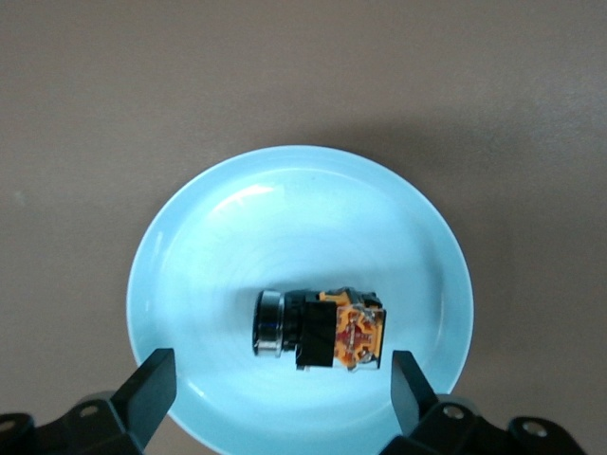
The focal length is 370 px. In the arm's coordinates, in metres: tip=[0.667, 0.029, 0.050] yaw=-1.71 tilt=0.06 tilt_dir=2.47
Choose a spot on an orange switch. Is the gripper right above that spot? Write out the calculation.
Orange switch: at (322, 328)
Going straight down, the gripper lands at: (287, 348)
Error right in the picture: about 0.018 m
Error up in the picture: about 0.011 m
Picture right, in the arm's axes = (cos(yaw), sin(yaw)) = (cos(-1.71), sin(-1.71)) = (-0.139, -0.990)
Picture up, in the arm's axes = (-sin(yaw), cos(yaw)) = (0.990, -0.139)
Move = error right * picture right + error up * picture up = 0.018 * (-0.139, -0.990) + 0.011 * (0.990, -0.139) = (0.008, -0.019) m
New position = tip + move = (0.667, 0.029) + (0.008, -0.019) = (0.675, 0.010) m
Distance to move = sqrt(0.008^2 + (-0.019)^2) = 0.021 m
Lined up (within 0.02 m)? 0.021 >= 0.02, so no
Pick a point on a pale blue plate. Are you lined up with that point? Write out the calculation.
Pale blue plate: at (284, 199)
Going straight down, the gripper lands at: (287, 348)
Error right in the picture: about -0.001 m
Error up in the picture: about 0.075 m
Picture right, in the arm's axes = (cos(yaw), sin(yaw)) = (cos(-1.71), sin(-1.71)) = (-0.139, -0.990)
Picture up, in the arm's axes = (-sin(yaw), cos(yaw)) = (0.990, -0.139)
Move = error right * picture right + error up * picture up = -0.001 * (-0.139, -0.990) + 0.075 * (0.990, -0.139) = (0.074, -0.009) m
New position = tip + move = (0.667, 0.029) + (0.074, -0.009) = (0.741, 0.020) m
Distance to move = sqrt(0.074^2 + (-0.009)^2) = 0.075 m
Lined up (within 0.02 m)? 0.075 >= 0.02, so no
